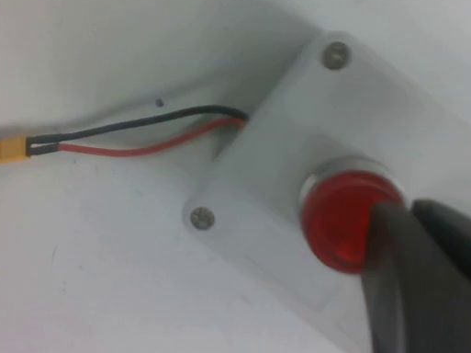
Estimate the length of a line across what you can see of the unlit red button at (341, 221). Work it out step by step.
Physical span ≈ 2.6 cm
Edges: (319, 259), (371, 172)
Span in pixels = sqrt((371 - 319)^2 + (259 - 172)^2) = 101 px
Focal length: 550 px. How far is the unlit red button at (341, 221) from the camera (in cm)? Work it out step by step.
Depth = focal length * physical span / span in pixels = 550 * 2.6 / 101 = 14.2 cm
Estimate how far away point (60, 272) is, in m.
0.254
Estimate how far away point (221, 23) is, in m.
0.223
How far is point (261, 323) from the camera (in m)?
0.241
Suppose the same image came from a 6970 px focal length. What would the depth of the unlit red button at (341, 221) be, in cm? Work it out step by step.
Depth = focal length * physical span / span in pixels = 6970 * 2.6 / 101 = 179.4 cm
